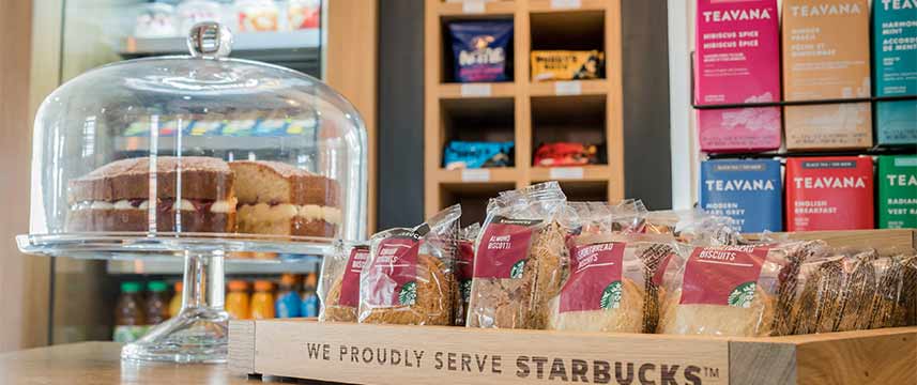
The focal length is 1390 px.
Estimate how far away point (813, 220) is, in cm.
134.3
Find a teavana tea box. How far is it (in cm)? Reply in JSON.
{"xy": [829, 193], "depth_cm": 134.2}
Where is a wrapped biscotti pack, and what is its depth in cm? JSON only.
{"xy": [736, 289], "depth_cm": 85.5}
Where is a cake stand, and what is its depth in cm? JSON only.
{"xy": [199, 281], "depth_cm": 120.7}
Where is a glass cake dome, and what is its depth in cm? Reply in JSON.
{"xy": [194, 173], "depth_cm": 119.6}
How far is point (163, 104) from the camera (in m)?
1.290
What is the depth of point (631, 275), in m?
0.887
